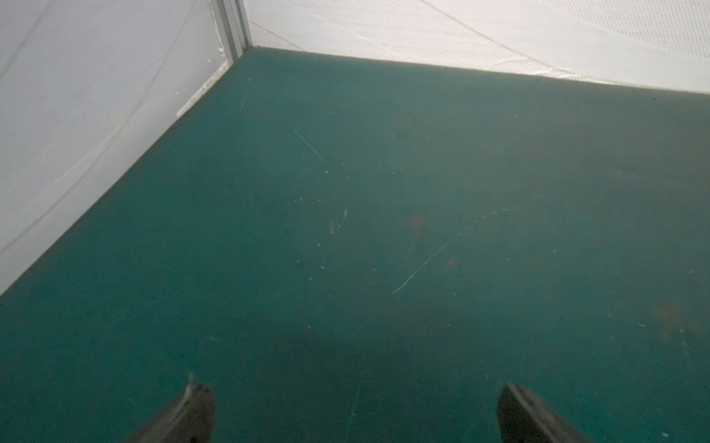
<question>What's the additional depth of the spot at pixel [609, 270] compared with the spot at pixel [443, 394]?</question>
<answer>4.2 cm</answer>
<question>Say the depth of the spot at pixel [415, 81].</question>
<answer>35.9 cm</answer>
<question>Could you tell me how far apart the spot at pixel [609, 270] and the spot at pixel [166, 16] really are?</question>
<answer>45.6 cm</answer>
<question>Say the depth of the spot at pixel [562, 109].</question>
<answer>32.2 cm</answer>
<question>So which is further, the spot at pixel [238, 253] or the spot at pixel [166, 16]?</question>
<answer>The spot at pixel [166, 16]</answer>
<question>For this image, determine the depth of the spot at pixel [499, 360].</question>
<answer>16.4 cm</answer>
